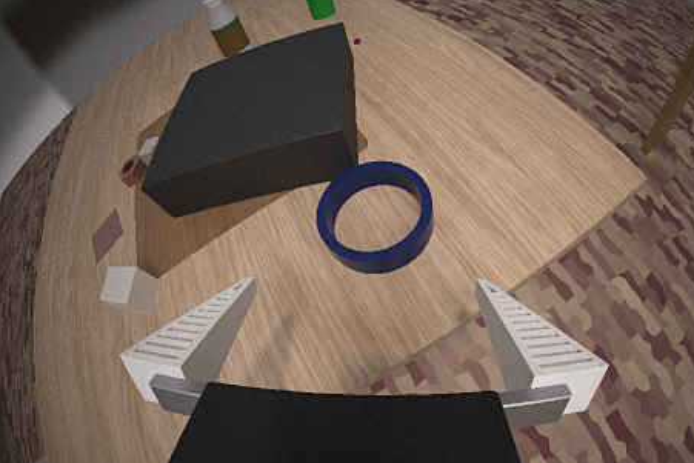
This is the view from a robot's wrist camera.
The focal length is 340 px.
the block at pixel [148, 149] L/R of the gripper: Left.
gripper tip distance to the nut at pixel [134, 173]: 0.41 m.
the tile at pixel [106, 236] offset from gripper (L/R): 0.36 m to the left.
